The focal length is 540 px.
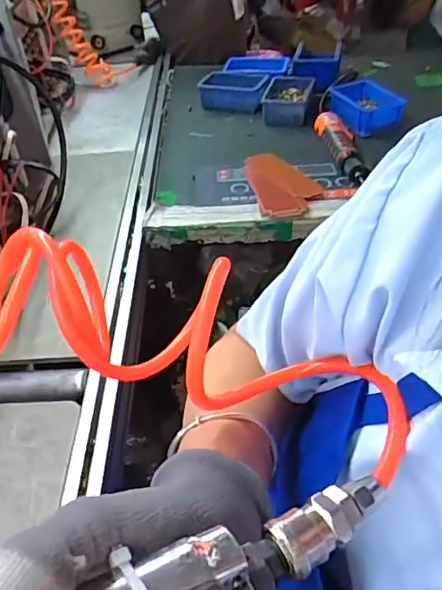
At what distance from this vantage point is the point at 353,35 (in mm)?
2338

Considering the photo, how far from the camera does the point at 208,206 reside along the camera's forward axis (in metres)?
0.903

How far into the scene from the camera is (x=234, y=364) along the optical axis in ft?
1.204

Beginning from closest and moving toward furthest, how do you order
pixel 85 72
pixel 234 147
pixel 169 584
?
pixel 169 584 < pixel 234 147 < pixel 85 72

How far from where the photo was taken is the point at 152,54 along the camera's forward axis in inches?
59.32

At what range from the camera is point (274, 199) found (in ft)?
2.932

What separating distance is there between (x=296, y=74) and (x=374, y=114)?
25.5cm

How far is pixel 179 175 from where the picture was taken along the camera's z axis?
981 millimetres

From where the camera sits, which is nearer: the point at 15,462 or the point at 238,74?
the point at 15,462

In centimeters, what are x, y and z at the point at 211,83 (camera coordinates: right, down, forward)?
(-2.1, -46.4, 121.4)

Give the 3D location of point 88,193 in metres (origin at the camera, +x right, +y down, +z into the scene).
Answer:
(-0.244, -0.185, 0.995)

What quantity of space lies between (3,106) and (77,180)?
0.185 meters

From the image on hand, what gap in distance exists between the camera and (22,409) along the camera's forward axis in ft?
2.041

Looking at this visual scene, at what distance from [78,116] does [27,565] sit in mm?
1272

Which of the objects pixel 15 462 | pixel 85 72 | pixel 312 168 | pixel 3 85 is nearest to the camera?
pixel 15 462

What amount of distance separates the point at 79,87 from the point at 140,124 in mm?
247

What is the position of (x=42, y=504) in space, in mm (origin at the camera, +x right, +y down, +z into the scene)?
(-181, 213, 530)

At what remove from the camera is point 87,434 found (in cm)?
58.6

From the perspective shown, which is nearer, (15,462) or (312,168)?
(15,462)

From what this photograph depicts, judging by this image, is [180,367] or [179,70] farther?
[179,70]

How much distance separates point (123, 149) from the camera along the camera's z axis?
1155mm

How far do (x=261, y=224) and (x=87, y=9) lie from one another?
3.279ft

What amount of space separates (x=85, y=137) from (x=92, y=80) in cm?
27.9
